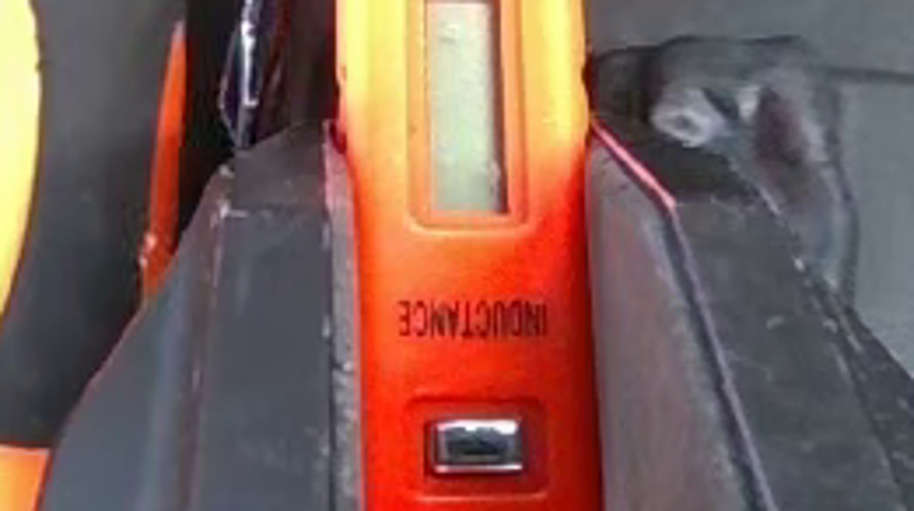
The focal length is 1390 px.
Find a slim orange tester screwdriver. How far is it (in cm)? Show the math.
Location: (460, 19)
Edges: (337, 41), (582, 32)
Size in pixels = sqrt((582 - 337)^2 + (41 - 32)^2) = 245 px
True size: about 1.7 cm
Distance from the camera = focal length * true size / size in pixels = 1390 * 1.7 / 245 = 9.6 cm
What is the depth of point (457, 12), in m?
0.094
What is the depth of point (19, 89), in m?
0.108
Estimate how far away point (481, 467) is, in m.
0.087
